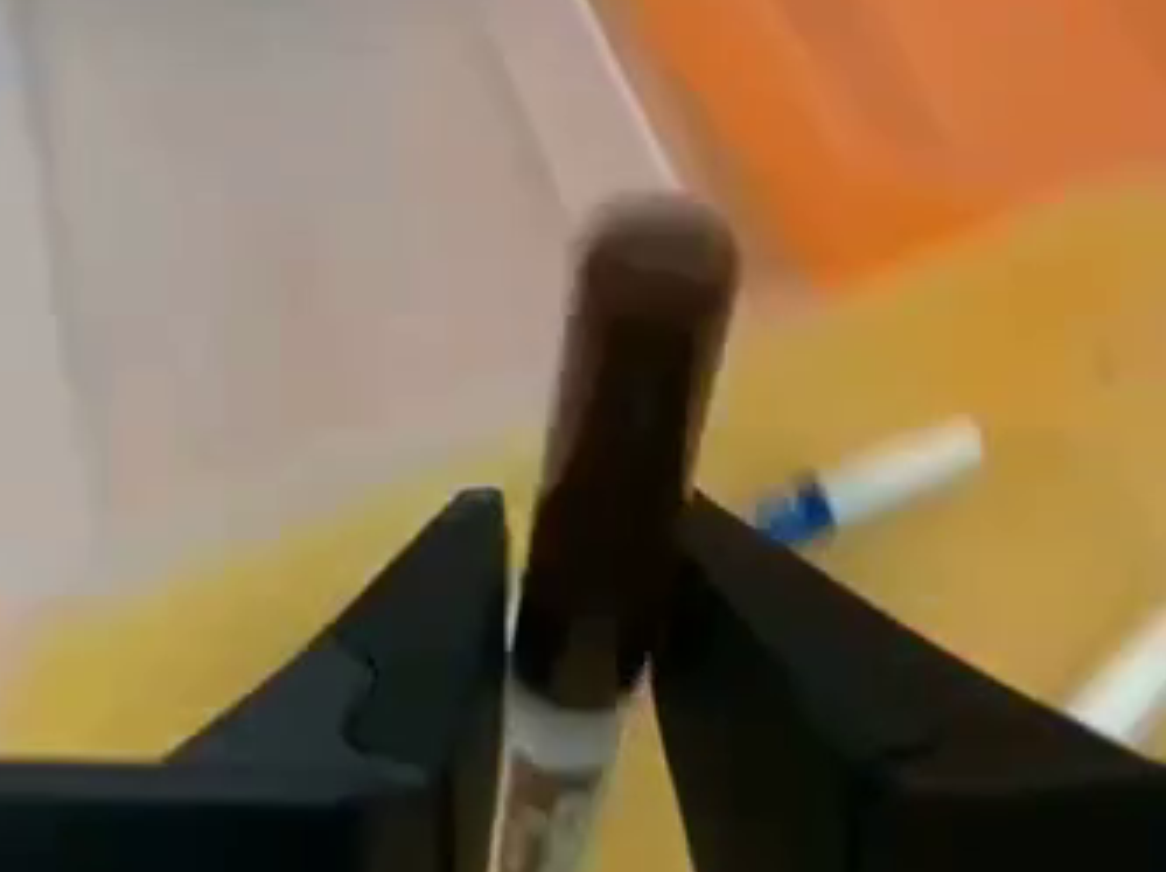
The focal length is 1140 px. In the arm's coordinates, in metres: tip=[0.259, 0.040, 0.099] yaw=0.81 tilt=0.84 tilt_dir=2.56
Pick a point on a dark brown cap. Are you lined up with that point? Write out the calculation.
Dark brown cap: at (625, 400)
Where the gripper would land, going straight down: (630, 694)
Error right in the picture ≈ 0.008 m
Error up in the picture ≈ -0.001 m
Picture right, in the arm's axes = (cos(yaw), sin(yaw)) = (cos(0.81), sin(0.81)) = (0.689, 0.724)
Picture up, in the arm's axes = (-sin(yaw), cos(yaw)) = (-0.724, 0.689)
Move = error right × picture right + error up × picture up = 0.008 × (0.689, 0.724) + (-0.001) × (-0.724, 0.689) = (0.006, 0.005) m
Goal = tip + move = (0.259, 0.040) + (0.006, 0.005) = (0.265, 0.045) m
Length of the move = √(0.006² + 0.005²) = 0.008 m
Lined up (within 0.02 m)? 0.008 < 0.02, so yes
